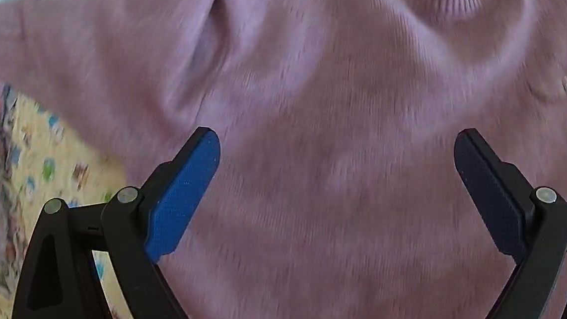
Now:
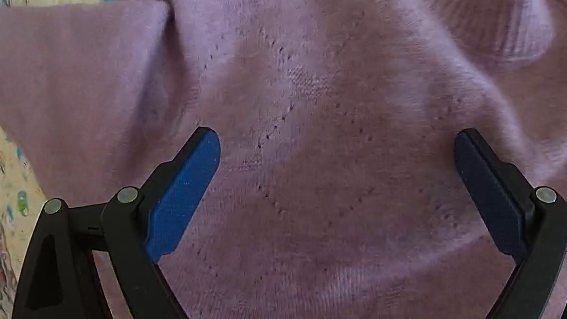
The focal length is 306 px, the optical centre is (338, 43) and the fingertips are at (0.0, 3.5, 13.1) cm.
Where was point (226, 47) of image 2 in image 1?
[258, 15]
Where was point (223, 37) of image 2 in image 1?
[256, 7]
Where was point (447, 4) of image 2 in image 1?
out of view
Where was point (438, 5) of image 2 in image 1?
out of view
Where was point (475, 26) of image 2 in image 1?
out of view
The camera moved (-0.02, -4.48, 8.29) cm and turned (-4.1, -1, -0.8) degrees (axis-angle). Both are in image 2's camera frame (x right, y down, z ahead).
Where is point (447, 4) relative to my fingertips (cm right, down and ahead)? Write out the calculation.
In image 1: out of view, so can't triangulate
Estimated depth ≈ 14.1 cm
Right of the camera ≈ 5.3 cm
Down from the camera ≈ -1.9 cm
From the fingertips = (right, down, depth) − fingertips = (5.3, -1.9, 14.1) − (0.0, 3.5, 13.1) = (5.3, -5.4, 1.0) cm
Between the fingers? no
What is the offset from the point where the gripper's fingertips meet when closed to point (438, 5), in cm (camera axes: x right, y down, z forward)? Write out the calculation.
In image 1: out of view, so can't triangulate
Estimated depth ≈ 14.1 cm
Right of the camera ≈ 4.8 cm
Down from the camera ≈ -1.8 cm
From the fingertips = (right, down, depth) − fingertips = (4.8, -1.8, 14.1) − (0.0, 3.5, 13.1) = (4.8, -5.3, 1.0) cm
Between the fingers? no
